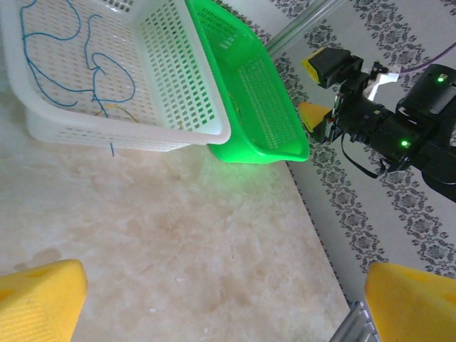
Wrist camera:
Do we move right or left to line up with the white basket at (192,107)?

Looks like left.

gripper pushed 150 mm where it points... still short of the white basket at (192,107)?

yes

